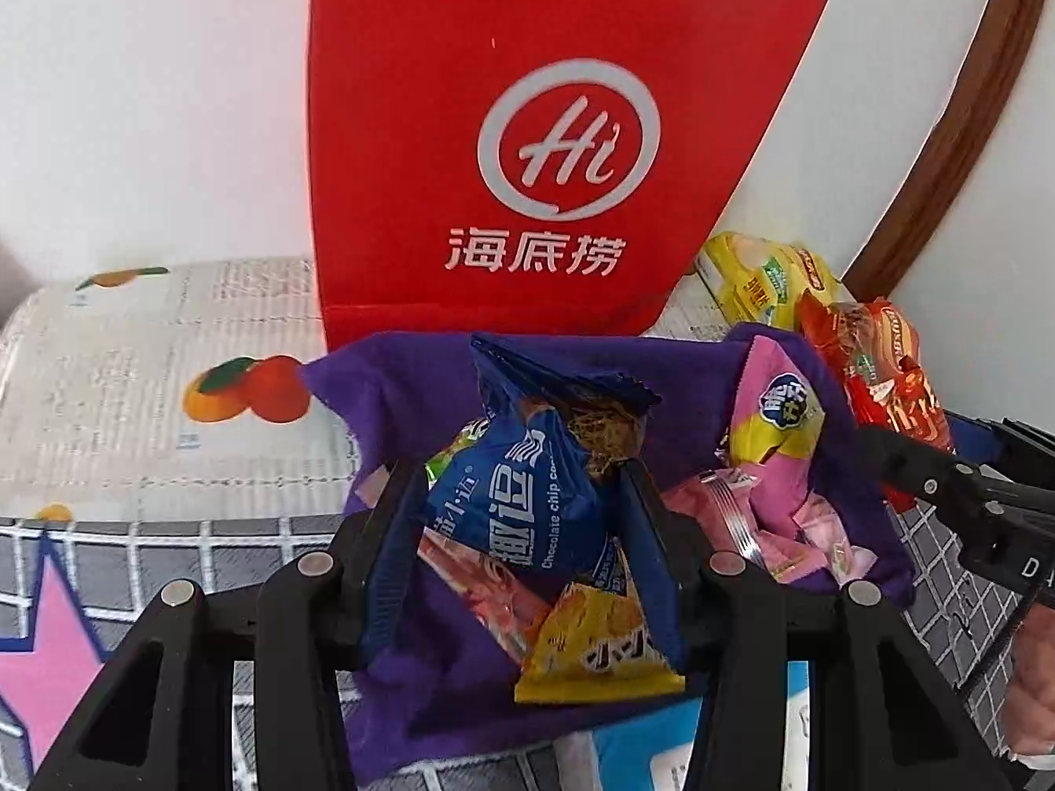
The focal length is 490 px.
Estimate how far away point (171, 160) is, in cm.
24.4
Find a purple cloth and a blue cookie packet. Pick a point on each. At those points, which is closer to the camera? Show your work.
Purple cloth: pixel (438, 694), depth ≈ 15.5 cm
Blue cookie packet: pixel (517, 492), depth ≈ 10.4 cm
Depths: 10.4 < 15.5
Answer: blue cookie packet
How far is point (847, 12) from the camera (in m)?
0.275
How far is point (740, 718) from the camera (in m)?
0.041
